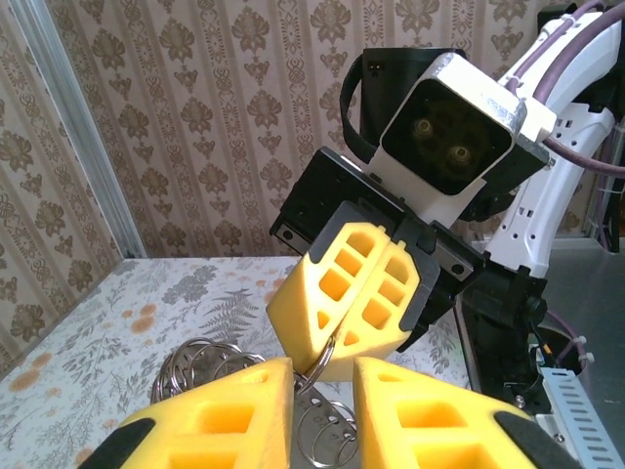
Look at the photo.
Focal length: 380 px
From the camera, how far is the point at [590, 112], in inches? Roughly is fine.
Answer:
15
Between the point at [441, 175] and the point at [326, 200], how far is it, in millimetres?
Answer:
56
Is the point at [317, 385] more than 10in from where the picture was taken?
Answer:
Yes
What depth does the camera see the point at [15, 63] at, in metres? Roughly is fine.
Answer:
0.67
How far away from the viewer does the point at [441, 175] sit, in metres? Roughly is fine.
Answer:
0.16
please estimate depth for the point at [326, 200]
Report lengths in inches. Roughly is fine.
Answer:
7
